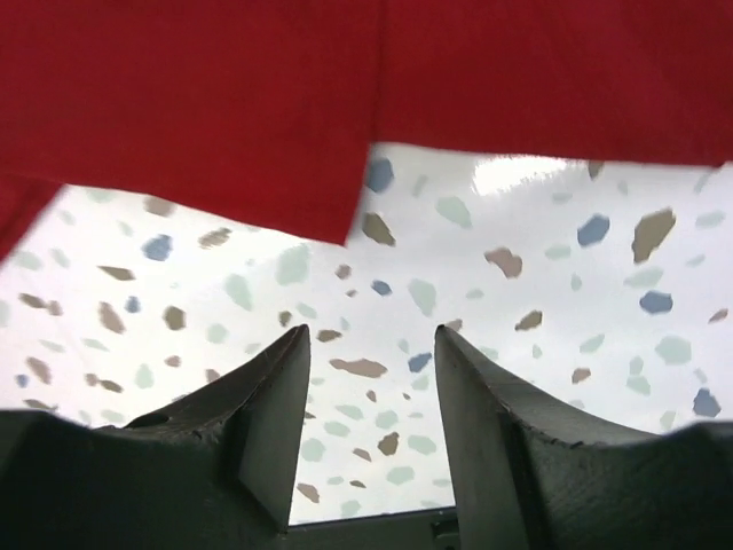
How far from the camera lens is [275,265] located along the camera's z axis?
22.8 centimetres

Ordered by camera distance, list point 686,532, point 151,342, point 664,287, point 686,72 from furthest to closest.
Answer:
1. point 151,342
2. point 664,287
3. point 686,72
4. point 686,532

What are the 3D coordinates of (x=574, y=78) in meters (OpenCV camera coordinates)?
(0.077, -0.079, 0.173)

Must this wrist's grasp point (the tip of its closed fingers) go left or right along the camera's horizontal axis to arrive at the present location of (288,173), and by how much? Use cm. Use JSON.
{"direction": "left", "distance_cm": 3.8}

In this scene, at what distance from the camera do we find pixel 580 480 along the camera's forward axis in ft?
0.17

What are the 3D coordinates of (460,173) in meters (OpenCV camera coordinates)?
(0.037, -0.048, 0.198)

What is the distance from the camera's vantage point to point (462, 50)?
0.17m

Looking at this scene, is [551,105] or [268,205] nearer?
[551,105]

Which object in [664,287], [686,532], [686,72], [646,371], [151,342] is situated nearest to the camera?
[686,532]

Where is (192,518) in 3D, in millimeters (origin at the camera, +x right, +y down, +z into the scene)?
(-25, 32, 60)

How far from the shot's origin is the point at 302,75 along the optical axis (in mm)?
180

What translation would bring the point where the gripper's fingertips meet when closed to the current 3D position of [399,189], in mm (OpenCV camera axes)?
(12, -60, 55)

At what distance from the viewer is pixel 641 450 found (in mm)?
40

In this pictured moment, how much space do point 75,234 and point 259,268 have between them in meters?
0.10

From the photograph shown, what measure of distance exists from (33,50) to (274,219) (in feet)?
0.39

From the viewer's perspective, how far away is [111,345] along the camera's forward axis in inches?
10.39

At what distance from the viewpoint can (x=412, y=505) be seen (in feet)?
0.98

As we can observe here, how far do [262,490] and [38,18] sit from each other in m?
0.21

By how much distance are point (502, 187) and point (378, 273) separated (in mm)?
71

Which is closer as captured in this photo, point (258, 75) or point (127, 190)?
point (258, 75)

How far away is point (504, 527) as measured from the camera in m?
0.07

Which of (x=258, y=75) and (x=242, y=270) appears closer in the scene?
(x=258, y=75)

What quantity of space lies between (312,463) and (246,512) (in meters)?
0.23

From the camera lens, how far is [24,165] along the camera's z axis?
21.1cm

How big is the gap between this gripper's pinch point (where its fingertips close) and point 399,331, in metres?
0.09

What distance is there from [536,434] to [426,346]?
7.12 inches

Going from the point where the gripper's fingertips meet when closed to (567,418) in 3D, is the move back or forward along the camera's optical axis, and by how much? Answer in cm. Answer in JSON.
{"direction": "back", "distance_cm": 7.5}
